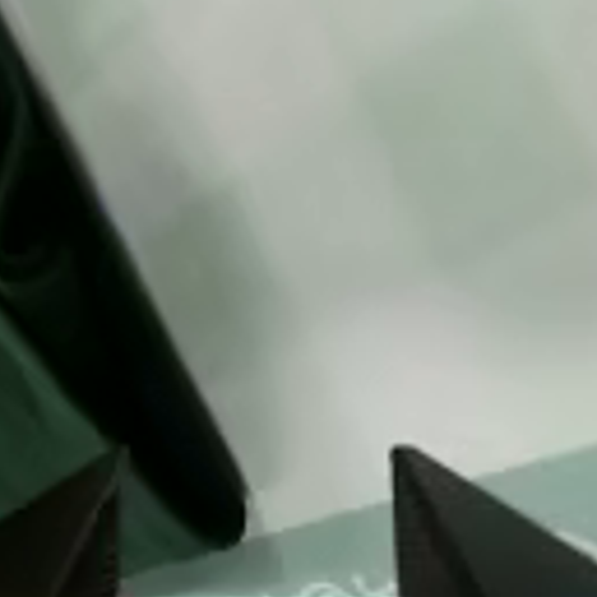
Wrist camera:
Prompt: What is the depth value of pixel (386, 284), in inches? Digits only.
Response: 9.6

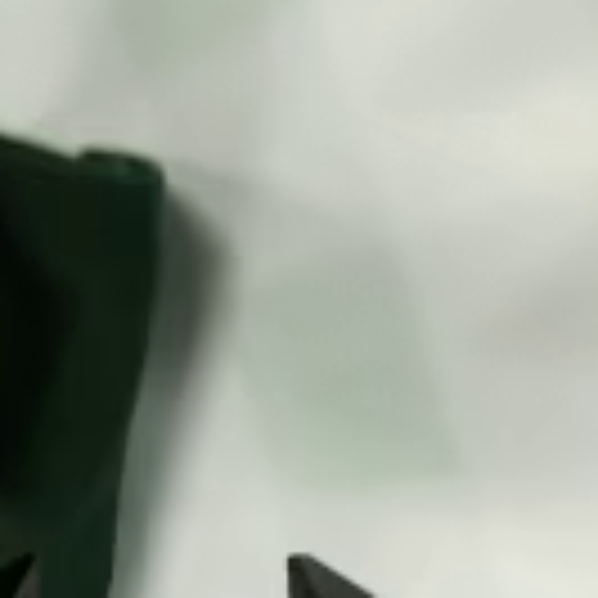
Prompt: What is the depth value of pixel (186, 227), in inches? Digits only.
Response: 8.3

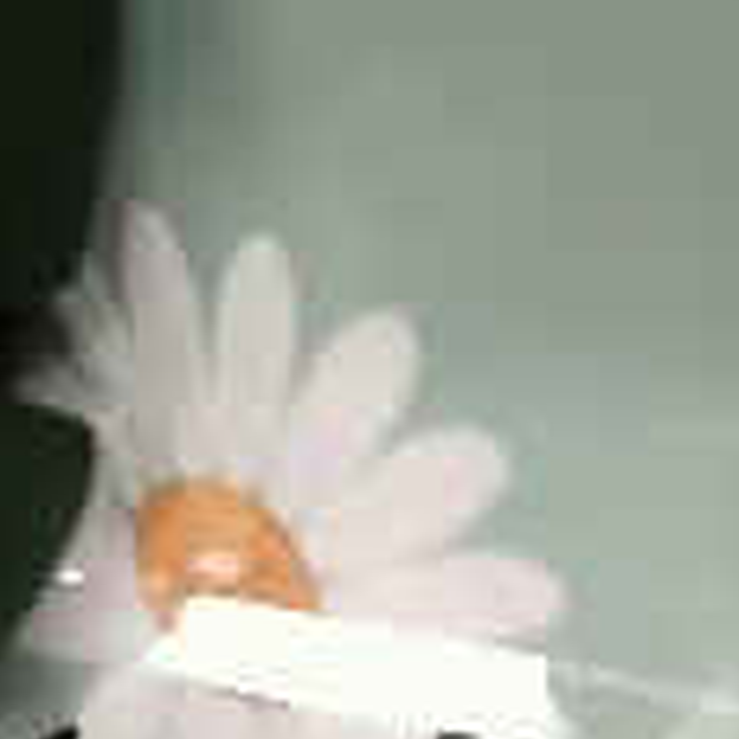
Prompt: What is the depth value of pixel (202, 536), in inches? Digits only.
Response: 9.8

